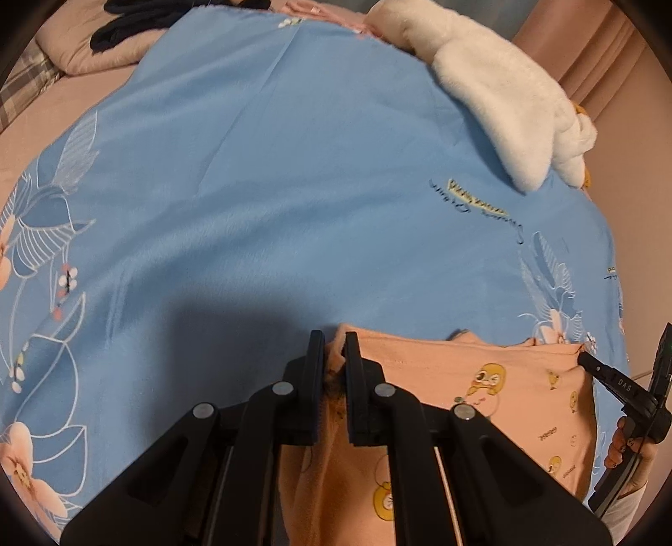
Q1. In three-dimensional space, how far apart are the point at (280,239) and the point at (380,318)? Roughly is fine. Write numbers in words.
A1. eight centimetres

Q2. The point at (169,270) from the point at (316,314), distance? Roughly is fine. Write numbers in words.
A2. eight centimetres

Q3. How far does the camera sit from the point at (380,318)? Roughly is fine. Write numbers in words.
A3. fifteen centimetres

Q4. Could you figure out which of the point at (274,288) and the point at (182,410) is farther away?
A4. the point at (274,288)

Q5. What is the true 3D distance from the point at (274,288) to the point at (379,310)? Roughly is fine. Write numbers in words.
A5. seven centimetres

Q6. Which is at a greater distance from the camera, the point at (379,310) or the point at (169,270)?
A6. the point at (379,310)

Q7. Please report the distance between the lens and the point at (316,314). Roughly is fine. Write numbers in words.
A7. fourteen centimetres

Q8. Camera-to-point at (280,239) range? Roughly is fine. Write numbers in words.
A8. fifteen centimetres

